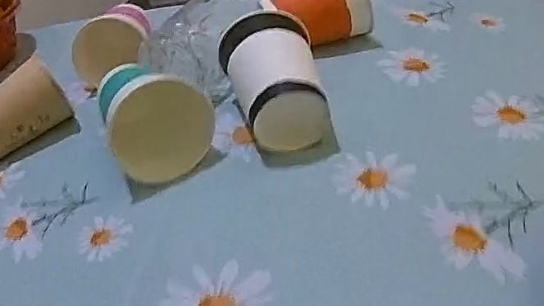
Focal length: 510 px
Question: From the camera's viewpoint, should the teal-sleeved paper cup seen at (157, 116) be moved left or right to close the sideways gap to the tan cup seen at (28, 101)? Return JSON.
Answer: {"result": "left"}

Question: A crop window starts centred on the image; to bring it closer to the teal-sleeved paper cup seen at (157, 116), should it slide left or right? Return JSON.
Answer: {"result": "left"}

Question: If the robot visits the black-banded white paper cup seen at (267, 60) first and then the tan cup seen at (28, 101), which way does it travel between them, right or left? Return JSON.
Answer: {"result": "left"}

